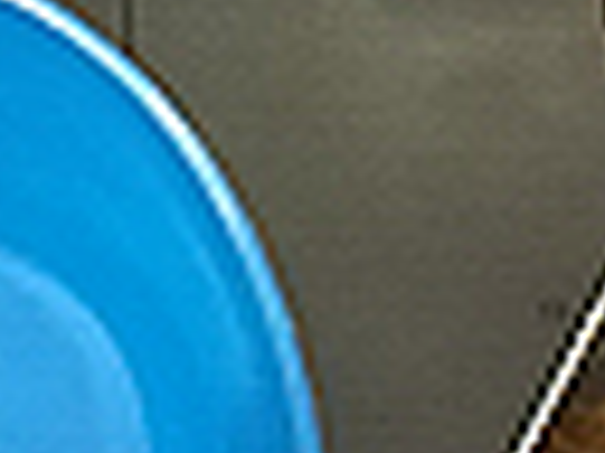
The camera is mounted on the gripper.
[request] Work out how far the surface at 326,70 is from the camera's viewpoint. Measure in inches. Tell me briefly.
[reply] About 16.7 in.
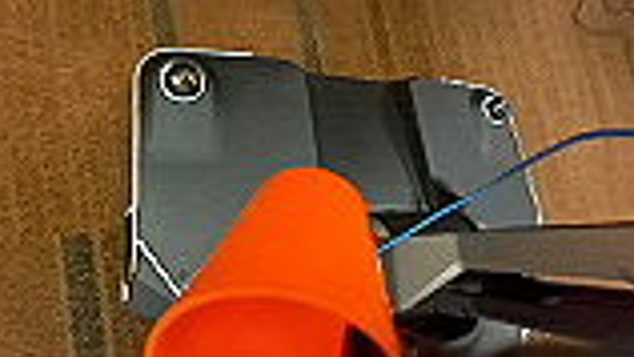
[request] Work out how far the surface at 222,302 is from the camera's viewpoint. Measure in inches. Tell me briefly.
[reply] About 4.7 in.
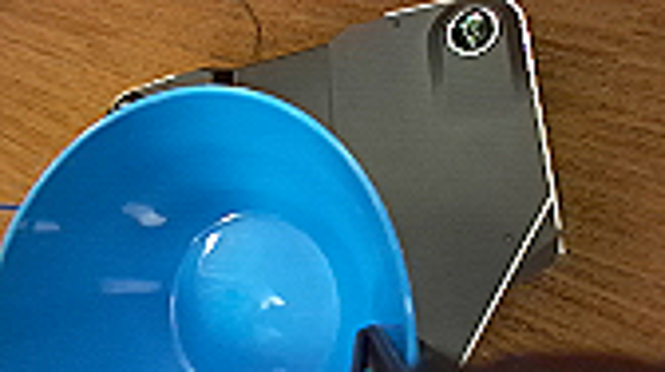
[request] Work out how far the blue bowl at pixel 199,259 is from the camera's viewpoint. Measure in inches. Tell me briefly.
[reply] About 7.4 in.
